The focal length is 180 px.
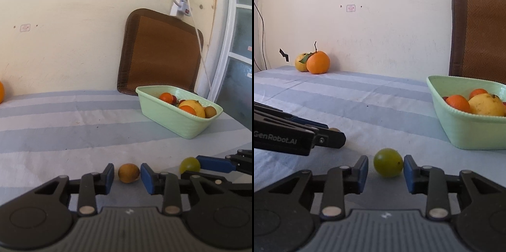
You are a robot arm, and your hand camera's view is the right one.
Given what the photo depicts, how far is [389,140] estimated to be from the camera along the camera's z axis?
228mm

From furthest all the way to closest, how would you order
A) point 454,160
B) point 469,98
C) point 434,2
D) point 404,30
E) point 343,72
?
point 343,72
point 404,30
point 434,2
point 469,98
point 454,160

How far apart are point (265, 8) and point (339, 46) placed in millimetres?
513

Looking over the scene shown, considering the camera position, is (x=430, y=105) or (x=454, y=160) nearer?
(x=454, y=160)

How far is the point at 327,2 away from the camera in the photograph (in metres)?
0.508

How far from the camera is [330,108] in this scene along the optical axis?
0.312 m

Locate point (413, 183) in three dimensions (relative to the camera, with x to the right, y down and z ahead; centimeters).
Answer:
(1.8, 3.2, 9.6)

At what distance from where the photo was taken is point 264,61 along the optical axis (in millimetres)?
763

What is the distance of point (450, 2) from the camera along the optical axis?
1.244 ft

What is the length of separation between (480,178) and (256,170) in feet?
0.705

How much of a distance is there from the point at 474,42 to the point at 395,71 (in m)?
0.253

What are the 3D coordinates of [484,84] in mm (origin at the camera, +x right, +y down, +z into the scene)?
(204, -79, 306)

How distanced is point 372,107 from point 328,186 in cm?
24.7

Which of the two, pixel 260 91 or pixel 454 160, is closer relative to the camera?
pixel 454 160

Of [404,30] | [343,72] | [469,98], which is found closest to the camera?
[469,98]

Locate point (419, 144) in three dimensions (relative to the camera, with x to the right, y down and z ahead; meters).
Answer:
(0.049, 0.023, 0.219)

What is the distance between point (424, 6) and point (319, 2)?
1.250ft

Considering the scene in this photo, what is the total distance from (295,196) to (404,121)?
0.723 ft

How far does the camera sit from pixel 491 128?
0.562 ft

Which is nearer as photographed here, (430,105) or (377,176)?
(377,176)

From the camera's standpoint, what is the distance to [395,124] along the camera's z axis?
26.3 cm

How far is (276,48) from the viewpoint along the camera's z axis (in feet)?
2.285

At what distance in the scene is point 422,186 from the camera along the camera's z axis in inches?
3.73
